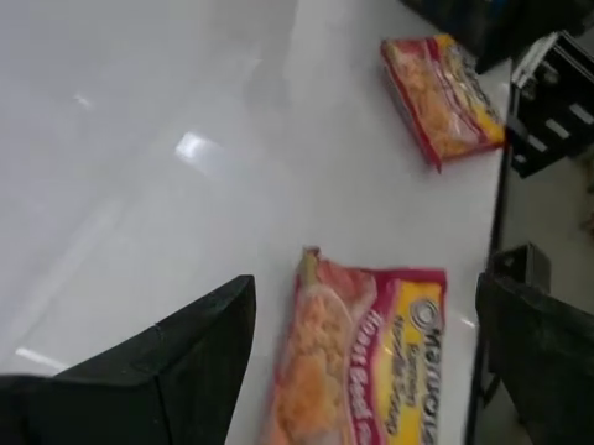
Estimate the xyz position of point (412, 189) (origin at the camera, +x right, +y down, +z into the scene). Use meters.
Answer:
(0.104, -0.029, 0.353)

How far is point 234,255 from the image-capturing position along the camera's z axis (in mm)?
267

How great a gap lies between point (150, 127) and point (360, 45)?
9.31 inches

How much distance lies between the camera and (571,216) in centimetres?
197.1

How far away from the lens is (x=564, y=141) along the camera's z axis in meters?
0.655

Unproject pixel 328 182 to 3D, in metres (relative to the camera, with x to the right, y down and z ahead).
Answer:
(0.026, -0.032, 0.321)

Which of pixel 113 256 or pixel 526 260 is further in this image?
pixel 526 260

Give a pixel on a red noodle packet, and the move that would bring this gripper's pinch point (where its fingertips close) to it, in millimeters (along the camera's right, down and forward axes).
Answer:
(358, 352), offset (16, 55, 120)

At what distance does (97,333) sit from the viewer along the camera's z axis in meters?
0.222

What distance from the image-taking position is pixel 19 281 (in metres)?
0.218

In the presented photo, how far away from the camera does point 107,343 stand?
0.222 m

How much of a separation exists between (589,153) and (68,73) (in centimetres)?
283.4

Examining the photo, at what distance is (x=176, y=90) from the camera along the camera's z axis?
29.9 cm

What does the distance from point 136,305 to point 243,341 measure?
160 mm

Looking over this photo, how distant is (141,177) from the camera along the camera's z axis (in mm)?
265

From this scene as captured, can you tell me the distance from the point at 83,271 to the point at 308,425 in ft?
0.490

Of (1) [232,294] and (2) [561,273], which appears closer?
(1) [232,294]

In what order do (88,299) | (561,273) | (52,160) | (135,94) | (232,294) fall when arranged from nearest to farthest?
(232,294), (88,299), (52,160), (135,94), (561,273)
